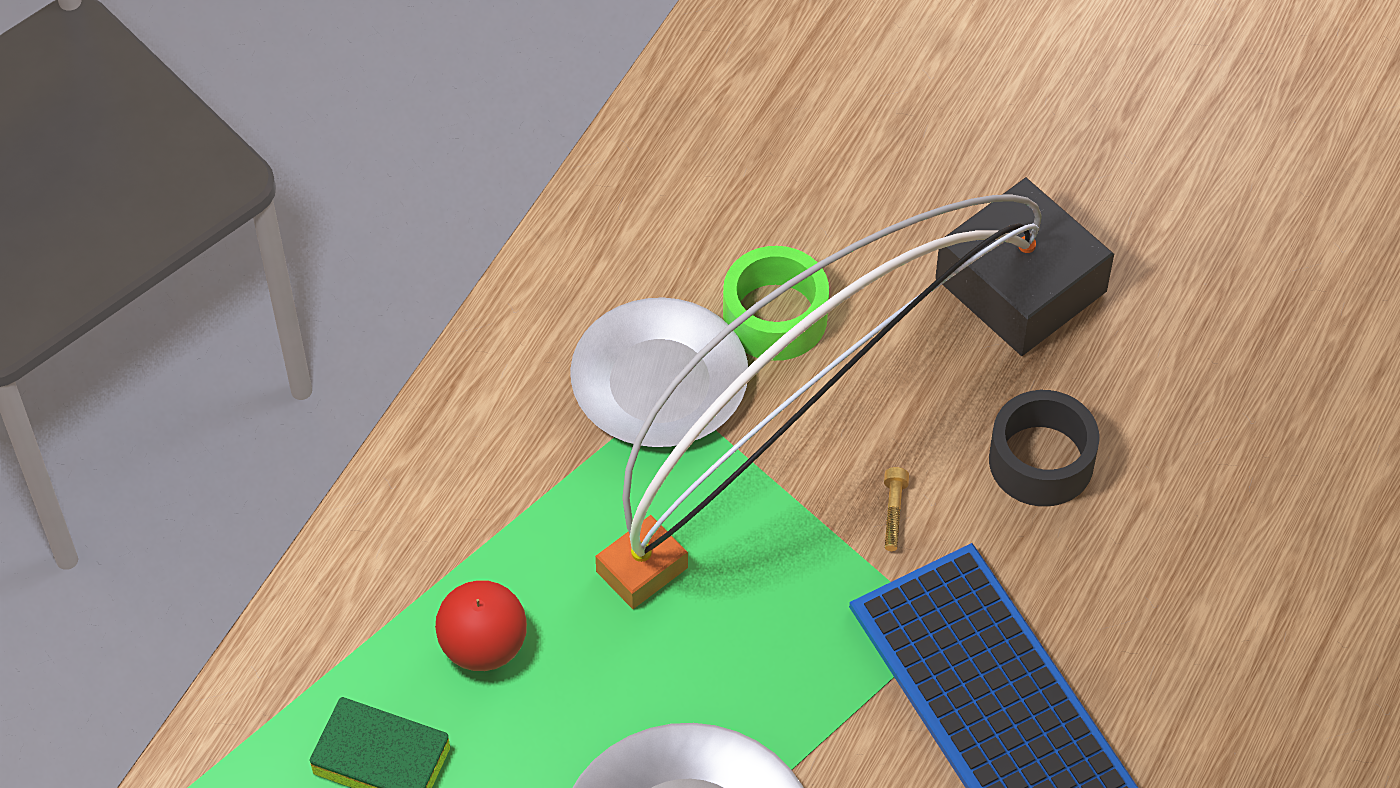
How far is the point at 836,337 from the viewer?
2.91m

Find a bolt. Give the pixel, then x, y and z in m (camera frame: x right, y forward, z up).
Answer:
(896,486), at (0.182, 2.799, -0.086)

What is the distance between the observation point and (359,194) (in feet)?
13.65

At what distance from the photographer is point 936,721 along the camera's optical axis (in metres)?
2.67

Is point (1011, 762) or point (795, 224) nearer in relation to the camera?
point (1011, 762)

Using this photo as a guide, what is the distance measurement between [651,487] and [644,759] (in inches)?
9.95

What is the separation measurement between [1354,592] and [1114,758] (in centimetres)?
29.2

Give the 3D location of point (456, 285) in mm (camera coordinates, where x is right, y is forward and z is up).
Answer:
(-329, 4077, 147)

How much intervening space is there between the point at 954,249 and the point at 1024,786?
1.776ft

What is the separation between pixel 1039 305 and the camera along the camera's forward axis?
9.330 feet

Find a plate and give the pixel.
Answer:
[647,362]

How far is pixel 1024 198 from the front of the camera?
2.82m

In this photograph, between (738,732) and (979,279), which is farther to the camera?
(979,279)

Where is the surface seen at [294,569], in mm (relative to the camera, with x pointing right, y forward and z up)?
(-373, 2773, -161)

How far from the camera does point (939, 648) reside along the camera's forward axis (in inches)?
106.67

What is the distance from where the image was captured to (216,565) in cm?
384.6

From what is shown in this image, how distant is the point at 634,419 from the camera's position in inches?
112.23

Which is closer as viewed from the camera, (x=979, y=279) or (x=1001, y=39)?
(x=979, y=279)

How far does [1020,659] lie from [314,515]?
0.67 metres
